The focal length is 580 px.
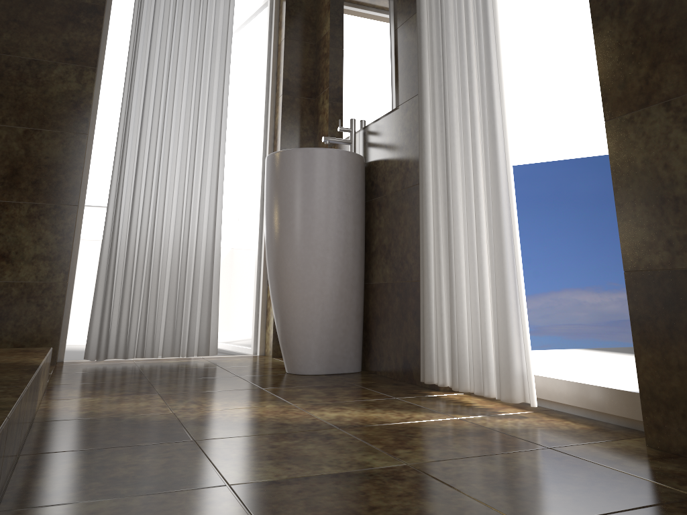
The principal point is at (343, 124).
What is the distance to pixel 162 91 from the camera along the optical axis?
3.05m

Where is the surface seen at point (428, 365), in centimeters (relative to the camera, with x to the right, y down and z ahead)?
(28, 79, 189)

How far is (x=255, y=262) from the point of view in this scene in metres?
3.32

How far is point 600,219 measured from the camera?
14.9 m

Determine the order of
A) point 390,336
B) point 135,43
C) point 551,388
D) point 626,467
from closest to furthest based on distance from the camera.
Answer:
point 626,467, point 551,388, point 390,336, point 135,43

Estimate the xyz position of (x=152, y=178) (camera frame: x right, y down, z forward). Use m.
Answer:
(-0.96, 0.27, 2.91)

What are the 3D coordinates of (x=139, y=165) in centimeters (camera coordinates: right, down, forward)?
(-102, 21, 290)

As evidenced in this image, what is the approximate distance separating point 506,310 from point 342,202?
0.96 m

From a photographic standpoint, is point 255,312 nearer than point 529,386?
No

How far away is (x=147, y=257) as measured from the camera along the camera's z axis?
2.80m

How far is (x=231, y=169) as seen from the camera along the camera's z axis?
12.6 ft

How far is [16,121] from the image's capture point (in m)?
2.78

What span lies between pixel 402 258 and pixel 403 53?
85 centimetres

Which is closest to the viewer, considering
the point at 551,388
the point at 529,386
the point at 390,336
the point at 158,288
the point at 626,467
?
the point at 626,467

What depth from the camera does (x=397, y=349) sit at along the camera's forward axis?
7.25ft

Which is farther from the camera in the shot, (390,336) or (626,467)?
(390,336)

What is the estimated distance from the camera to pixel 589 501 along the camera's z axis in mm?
881

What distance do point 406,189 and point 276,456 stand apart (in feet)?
4.22

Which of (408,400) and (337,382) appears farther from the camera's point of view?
(337,382)

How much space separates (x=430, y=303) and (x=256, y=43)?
238 centimetres

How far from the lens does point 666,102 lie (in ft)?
4.17

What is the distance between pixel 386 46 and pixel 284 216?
34.4 inches

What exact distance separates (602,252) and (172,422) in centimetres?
1518
